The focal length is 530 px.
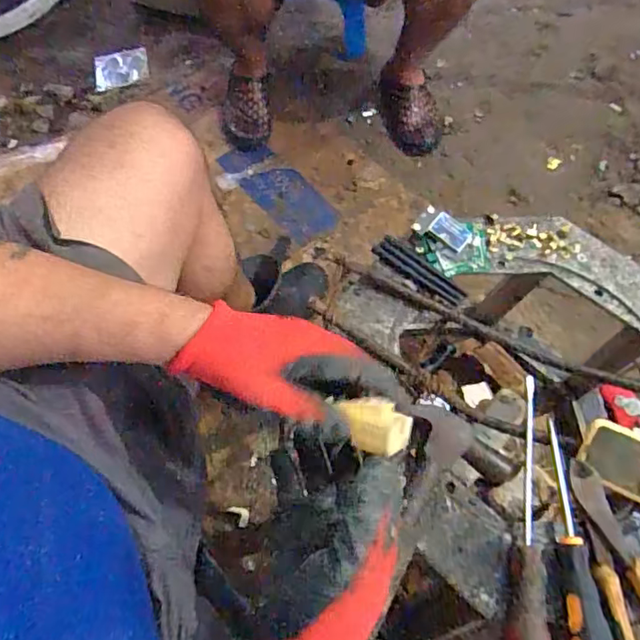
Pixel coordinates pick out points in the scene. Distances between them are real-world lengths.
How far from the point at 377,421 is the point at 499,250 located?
0.316 meters

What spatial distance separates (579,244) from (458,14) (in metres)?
0.618

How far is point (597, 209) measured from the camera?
1.097m

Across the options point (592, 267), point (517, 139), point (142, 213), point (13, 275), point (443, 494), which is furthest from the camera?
point (517, 139)

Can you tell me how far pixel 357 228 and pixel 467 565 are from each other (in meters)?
0.679

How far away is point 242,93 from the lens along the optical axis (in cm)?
106.1

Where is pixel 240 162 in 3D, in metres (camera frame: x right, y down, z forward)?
(-0.162, -0.320, 1.028)

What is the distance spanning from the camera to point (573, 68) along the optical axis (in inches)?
48.34

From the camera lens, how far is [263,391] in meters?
0.362

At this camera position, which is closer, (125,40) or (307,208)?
(307,208)

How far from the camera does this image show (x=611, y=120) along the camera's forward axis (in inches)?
46.97

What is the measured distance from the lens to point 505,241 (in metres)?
0.600

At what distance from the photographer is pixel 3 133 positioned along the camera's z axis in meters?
1.062

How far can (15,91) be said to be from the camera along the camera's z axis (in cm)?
112.0

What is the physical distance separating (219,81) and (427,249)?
0.753m

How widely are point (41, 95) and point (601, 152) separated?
1250 mm

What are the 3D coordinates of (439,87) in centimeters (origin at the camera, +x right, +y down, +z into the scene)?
(27.8, -54.9, 120.1)

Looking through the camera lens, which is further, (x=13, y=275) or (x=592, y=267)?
(x=592, y=267)

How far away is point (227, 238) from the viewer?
60.9cm

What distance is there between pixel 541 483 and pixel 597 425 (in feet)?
1.070

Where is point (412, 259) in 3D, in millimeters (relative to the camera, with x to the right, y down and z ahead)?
(101, -69, 583)

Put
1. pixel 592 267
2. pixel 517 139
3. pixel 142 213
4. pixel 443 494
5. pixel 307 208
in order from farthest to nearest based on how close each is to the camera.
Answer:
pixel 517 139 → pixel 307 208 → pixel 592 267 → pixel 443 494 → pixel 142 213

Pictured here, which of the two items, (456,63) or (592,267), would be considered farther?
(456,63)
